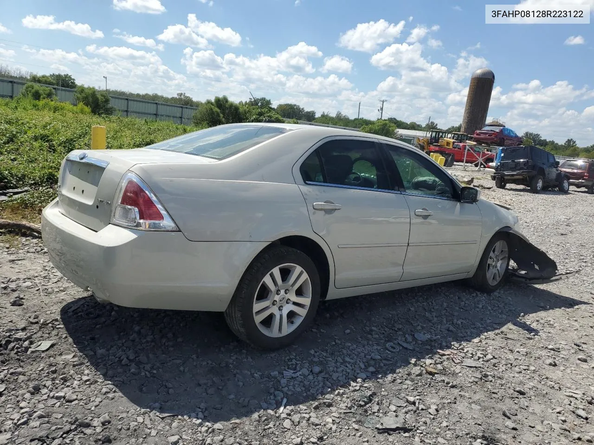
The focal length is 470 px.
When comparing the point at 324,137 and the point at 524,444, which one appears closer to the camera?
the point at 524,444

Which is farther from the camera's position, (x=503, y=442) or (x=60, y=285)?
(x=60, y=285)

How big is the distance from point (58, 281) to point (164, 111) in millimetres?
39710

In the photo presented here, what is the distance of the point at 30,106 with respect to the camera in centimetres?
2162

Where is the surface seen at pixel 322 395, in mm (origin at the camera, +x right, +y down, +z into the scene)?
(164, 1127, 3053)

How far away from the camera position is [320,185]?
3664mm

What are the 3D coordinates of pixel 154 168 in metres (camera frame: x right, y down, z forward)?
(-0.90, -0.34, 2.96)

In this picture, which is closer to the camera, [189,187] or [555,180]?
[189,187]

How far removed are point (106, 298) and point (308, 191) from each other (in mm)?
1582

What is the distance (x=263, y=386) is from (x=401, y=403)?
2.98 feet

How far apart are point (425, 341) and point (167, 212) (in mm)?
2492

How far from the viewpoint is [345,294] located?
12.9 feet

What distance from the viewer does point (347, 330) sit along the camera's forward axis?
13.3 ft

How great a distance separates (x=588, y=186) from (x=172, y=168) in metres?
27.2

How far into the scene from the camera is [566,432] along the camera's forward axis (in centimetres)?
296

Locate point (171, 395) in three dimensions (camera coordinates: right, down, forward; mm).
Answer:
(-764, 1052, 2857)

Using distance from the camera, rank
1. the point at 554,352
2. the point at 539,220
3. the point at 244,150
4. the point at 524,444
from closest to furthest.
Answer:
the point at 524,444, the point at 244,150, the point at 554,352, the point at 539,220

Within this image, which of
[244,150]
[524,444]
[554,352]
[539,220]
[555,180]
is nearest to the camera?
[524,444]

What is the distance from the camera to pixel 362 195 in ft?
12.7

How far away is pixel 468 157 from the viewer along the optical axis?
1239 inches

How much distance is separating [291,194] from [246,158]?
0.41 m

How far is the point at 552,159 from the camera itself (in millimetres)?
21859

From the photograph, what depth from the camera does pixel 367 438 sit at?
8.80ft
